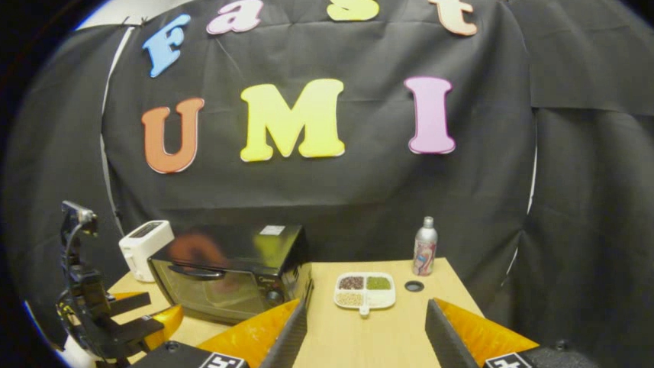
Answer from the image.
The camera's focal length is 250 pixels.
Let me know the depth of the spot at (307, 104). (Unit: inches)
30.1 in

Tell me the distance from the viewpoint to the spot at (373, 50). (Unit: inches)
28.1 in

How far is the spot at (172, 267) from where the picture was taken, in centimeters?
42.1 cm

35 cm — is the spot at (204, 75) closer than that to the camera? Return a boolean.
false

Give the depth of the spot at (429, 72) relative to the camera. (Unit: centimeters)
70.1 cm

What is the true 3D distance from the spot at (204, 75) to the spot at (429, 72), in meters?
0.788 m

